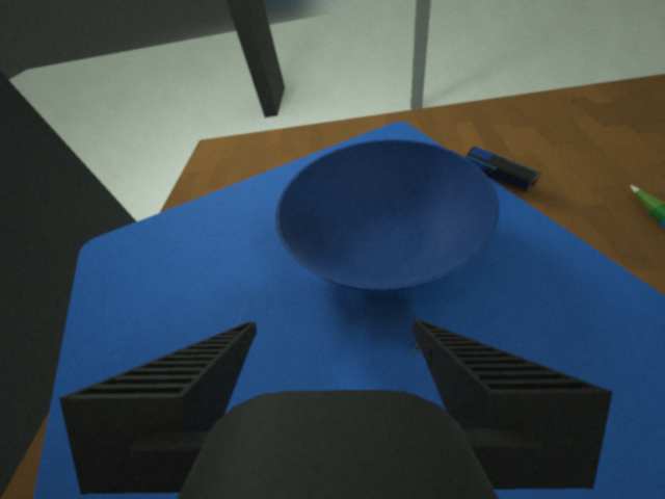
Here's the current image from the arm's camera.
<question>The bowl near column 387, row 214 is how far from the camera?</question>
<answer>296 millimeters</answer>
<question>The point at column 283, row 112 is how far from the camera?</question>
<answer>2085 millimeters</answer>
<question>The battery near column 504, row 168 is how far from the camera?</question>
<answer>294 millimeters</answer>
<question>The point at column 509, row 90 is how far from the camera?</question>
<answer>1817 millimeters</answer>
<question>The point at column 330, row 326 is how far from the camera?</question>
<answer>232 millimeters</answer>
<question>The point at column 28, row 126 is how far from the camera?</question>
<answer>438 millimeters</answer>
